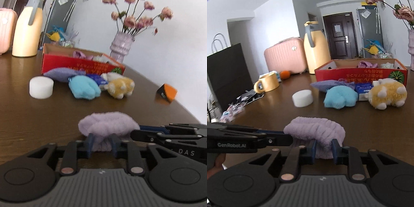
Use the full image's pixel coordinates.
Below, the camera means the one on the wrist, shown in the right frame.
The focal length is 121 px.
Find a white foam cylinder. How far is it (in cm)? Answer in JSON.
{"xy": [303, 98], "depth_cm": 34.1}
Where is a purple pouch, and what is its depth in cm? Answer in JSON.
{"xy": [331, 85], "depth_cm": 35.0}
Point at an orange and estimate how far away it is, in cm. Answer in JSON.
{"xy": [285, 74], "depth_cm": 69.1}
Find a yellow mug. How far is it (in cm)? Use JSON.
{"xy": [269, 82], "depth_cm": 55.3}
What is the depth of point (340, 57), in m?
4.516
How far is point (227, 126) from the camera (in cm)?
15.6
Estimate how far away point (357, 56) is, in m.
4.204
